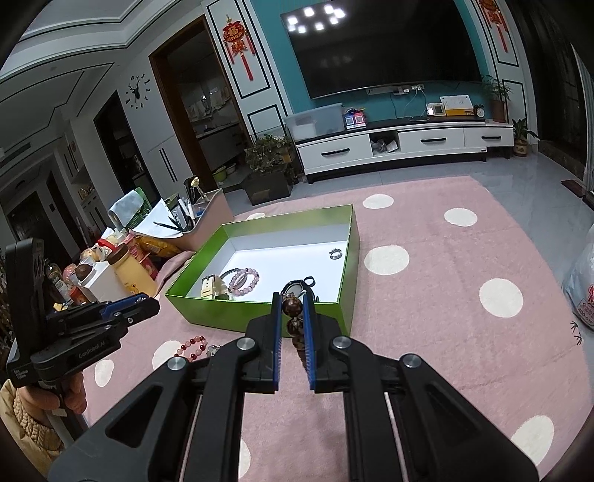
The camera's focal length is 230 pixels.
### Estimate how far from the lens the spot at pixel (x=312, y=100) is.
180.5 centimetres

### In three-dimensional space, how far apart are the spot at pixel (x=273, y=101) and the spot at pixel (x=381, y=304)?
213.3 centimetres

### How far does the camera sit from the spot at pixel (x=417, y=205)?
43.2 centimetres

### Depth estimate for the spot at pixel (x=317, y=263), please.
38.5 centimetres

### Which sits closer to the camera, the spot at pixel (x=479, y=167) or the spot at pixel (x=273, y=101), in this frame?
the spot at pixel (x=479, y=167)

### In this image, is the spot at pixel (x=381, y=304) over 10 centimetres away from the camera? Write 1 for yes and 0 for no.
1

### How much distance separates the camera from the spot at pixel (x=365, y=318)?
26.8 centimetres

### need distance the spot at pixel (x=417, y=205) to the spot at pixel (x=312, y=100)
183.0 centimetres

